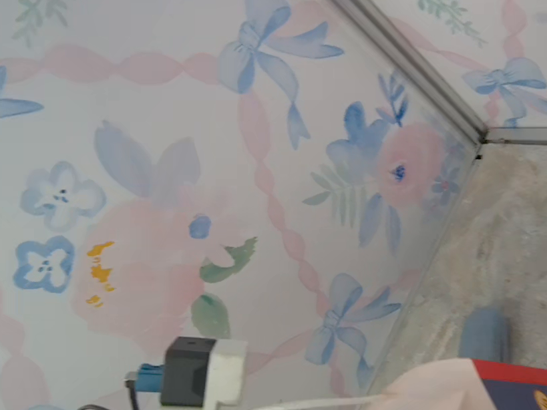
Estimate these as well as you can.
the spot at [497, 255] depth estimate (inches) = 22.6
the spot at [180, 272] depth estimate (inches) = 24.5
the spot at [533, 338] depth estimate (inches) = 18.6
